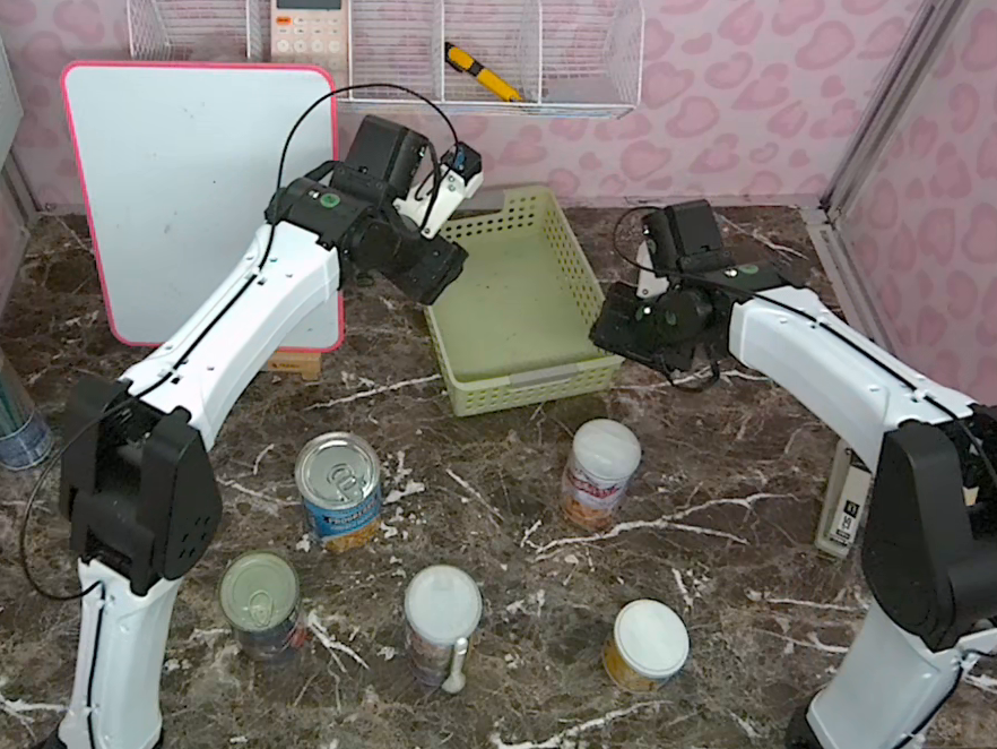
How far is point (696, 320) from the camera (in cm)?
69.5
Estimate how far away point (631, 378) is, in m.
1.047
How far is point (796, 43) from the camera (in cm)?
107.4
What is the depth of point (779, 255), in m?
1.175
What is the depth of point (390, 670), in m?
0.834
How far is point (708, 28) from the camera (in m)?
1.055
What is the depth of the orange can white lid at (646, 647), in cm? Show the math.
Real size ~ 8.0 cm
Endpoints: (601, 647), (690, 647)
Apparent size = 690 - 601 = 89 px
Focal length ~ 850 px
Distance from the camera = focal length * real size / apparent size = 850 * 8.0 / 89 = 76.4 cm
